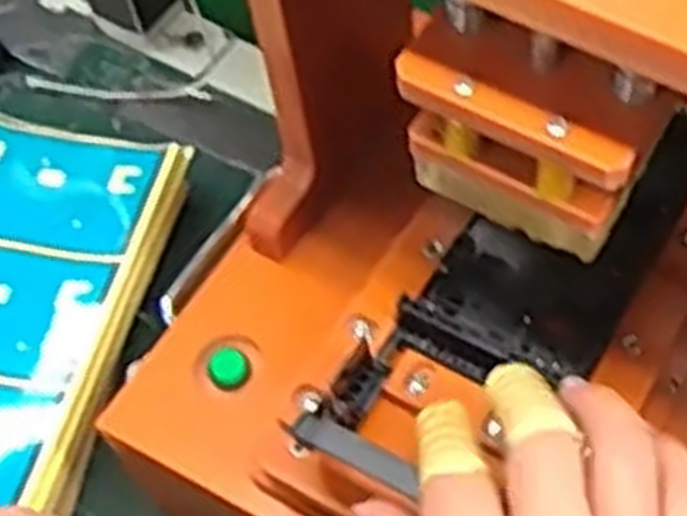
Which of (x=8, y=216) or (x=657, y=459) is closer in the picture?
(x=657, y=459)

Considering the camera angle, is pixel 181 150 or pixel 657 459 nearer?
pixel 657 459

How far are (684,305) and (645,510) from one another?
0.15 meters

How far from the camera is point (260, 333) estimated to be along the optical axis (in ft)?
1.67

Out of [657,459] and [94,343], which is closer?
[657,459]

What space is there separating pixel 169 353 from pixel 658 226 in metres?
0.21

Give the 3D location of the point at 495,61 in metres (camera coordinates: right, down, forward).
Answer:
(0.046, -0.059, 0.344)

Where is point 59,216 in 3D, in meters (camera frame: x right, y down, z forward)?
(-0.153, -0.023, 0.654)

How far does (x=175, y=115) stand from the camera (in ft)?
2.36

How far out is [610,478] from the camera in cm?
33.6

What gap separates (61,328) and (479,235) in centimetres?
23.7

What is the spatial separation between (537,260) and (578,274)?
0.72 inches

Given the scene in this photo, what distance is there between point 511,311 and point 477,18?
0.500ft

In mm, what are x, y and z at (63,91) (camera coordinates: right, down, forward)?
(-170, -103, 739)

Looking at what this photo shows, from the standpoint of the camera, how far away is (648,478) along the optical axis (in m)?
0.34

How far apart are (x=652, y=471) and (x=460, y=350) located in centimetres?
12.7

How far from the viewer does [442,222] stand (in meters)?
0.49

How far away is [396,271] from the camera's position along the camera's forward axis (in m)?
0.49

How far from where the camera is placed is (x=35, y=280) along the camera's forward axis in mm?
632

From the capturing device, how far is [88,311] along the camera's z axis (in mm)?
611

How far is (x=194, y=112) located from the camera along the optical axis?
0.72m
